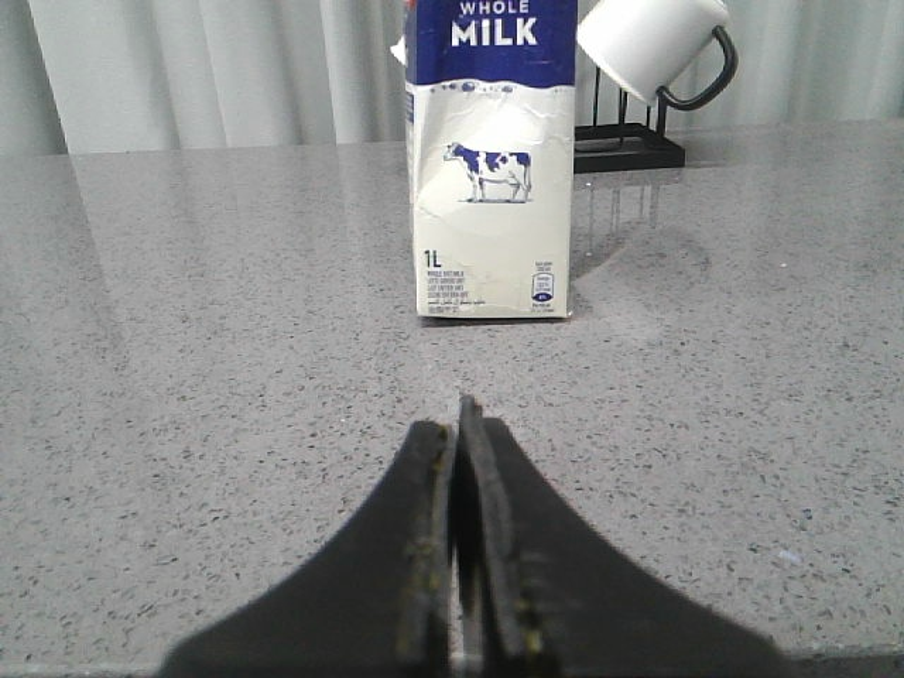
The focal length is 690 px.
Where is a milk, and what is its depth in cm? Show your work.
Pixel: (490, 64)
Edges: (408, 159), (572, 159)
Size in the image = 572 - 408 = 164 px
Physical size ≈ 7.2 cm
Distance from the camera = focal length × physical size / size in the image = 690 × 7.2 / 164 = 30.3 cm
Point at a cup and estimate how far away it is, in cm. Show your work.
Pixel: (641, 41)
Edges: (588, 55), (736, 55)
Size in the image = 736 - 588 = 148 px
Physical size ≈ 11.0 cm
Distance from the camera = focal length × physical size / size in the image = 690 × 11.0 / 148 = 51.3 cm
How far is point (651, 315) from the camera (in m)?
0.34
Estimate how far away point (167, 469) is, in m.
0.25
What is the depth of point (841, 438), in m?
0.25
